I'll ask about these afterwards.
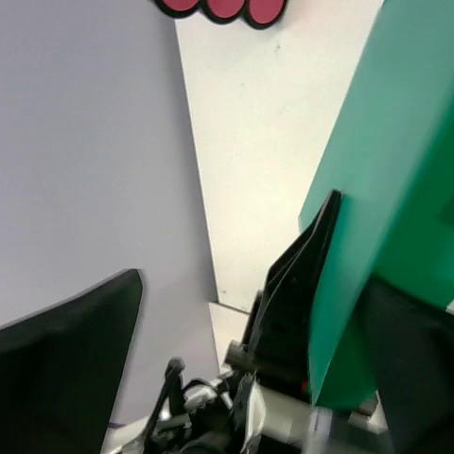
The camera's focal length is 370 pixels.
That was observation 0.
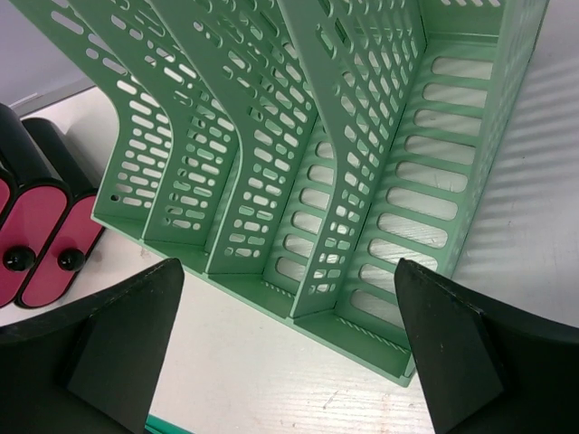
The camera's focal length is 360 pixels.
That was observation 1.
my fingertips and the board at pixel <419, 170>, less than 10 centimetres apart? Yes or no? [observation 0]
Yes
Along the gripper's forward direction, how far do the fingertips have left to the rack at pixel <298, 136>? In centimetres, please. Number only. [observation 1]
19
